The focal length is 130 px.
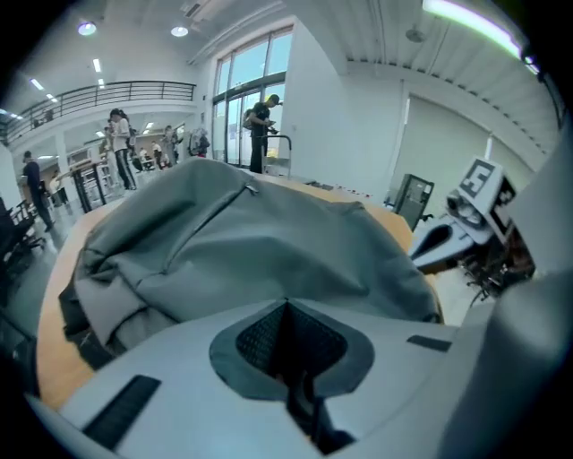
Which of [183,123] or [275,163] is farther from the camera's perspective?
[183,123]

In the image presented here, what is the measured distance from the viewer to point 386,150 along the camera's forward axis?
1802 mm

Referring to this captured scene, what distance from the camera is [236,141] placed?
3.791m

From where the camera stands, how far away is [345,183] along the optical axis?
2.447 metres

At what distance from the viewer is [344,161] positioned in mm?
2292

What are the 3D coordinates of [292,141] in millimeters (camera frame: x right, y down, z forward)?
(155, -1963, 2642)

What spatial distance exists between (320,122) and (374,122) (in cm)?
100.1

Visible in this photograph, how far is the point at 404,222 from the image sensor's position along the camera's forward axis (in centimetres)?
50.2

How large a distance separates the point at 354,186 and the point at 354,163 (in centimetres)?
42.4

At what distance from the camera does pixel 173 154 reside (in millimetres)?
4002

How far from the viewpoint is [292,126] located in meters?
2.492

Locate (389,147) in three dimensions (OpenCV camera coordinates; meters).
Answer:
(1.791, -1.427, 1.751)

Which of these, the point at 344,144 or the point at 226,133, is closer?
the point at 344,144

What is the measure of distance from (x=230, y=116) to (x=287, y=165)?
3.768 meters

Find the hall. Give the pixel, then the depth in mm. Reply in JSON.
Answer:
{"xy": [260, 125], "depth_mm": 1981}

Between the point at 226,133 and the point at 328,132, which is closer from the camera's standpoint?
the point at 328,132

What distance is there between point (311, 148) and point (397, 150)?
1.639 metres

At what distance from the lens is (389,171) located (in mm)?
1917
